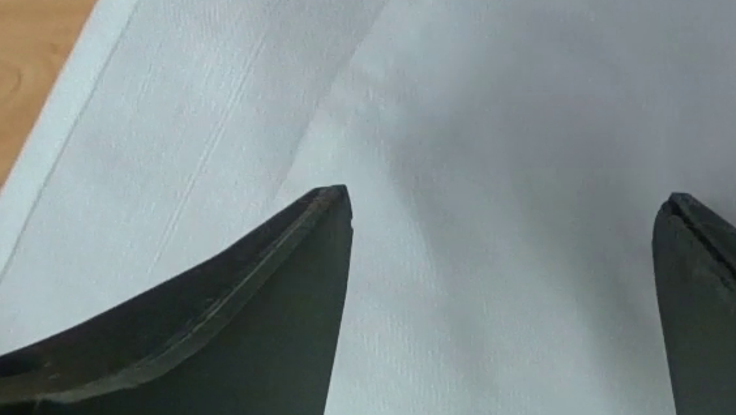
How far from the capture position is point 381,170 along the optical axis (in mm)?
179

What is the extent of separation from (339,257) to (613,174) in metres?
0.055

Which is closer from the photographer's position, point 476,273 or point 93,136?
point 476,273

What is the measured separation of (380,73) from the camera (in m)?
0.173

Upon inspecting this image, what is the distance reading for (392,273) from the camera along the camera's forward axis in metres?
0.183

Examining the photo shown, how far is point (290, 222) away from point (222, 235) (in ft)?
0.236

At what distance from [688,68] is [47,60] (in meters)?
0.147

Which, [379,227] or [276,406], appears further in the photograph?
[379,227]

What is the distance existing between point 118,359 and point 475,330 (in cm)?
10.6

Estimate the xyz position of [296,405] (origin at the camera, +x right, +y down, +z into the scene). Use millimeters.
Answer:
(-9, 26, 120)

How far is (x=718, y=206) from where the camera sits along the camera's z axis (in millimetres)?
151

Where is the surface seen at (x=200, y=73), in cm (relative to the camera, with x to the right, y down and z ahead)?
(-3.6, -3.0, 19.2)

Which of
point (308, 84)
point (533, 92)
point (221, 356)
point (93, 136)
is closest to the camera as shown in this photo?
point (221, 356)

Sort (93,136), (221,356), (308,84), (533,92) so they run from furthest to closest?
1. (93,136)
2. (308,84)
3. (533,92)
4. (221,356)

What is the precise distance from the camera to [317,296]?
131 mm

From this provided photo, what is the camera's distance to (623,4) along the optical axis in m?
0.149

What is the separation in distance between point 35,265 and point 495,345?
11.8 cm

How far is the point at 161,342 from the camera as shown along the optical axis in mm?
88

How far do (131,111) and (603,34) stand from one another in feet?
0.361

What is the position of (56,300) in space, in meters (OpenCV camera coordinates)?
(-0.074, 0.022, 0.223)

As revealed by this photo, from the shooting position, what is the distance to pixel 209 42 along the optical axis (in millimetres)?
189

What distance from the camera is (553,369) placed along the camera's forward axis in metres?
0.173

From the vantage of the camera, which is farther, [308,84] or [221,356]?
[308,84]
